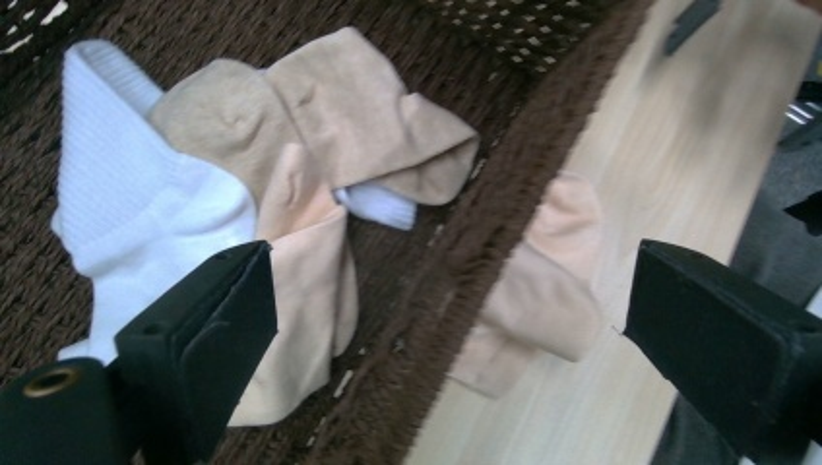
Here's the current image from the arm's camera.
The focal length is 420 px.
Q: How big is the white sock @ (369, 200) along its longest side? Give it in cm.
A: 4.6 cm
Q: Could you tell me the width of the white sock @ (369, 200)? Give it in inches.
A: 0.8 in
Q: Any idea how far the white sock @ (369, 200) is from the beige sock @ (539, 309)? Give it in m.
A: 0.111 m
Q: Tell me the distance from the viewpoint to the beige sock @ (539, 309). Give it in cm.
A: 22.9 cm
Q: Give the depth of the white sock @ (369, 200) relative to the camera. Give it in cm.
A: 23.5 cm
